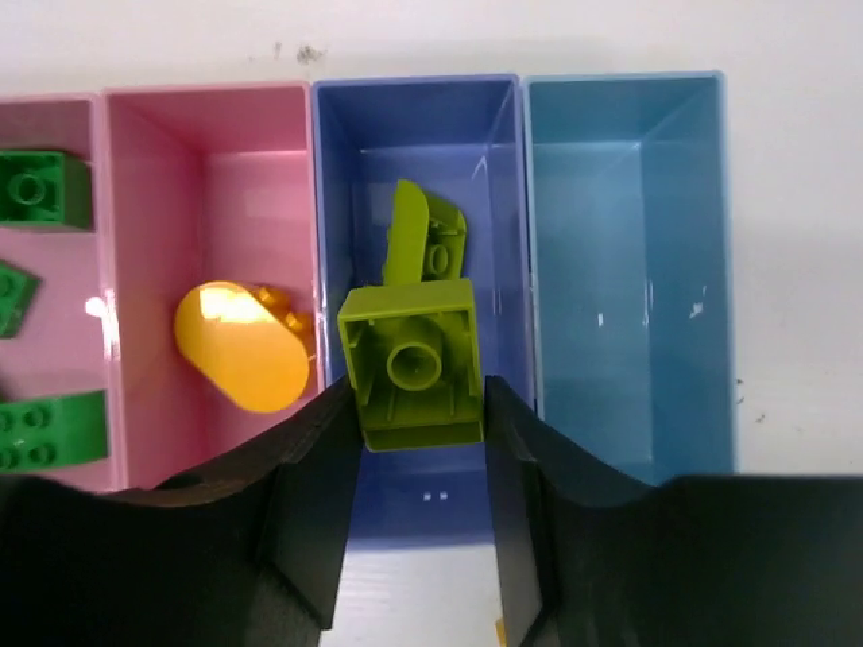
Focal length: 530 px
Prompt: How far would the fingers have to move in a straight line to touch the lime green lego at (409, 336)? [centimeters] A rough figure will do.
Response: Roughly 3 cm.

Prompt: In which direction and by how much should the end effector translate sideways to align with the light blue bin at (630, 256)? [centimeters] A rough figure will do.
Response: About 10 cm right, I think.

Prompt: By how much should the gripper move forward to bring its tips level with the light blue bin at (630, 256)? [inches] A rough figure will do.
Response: Still 4 in.

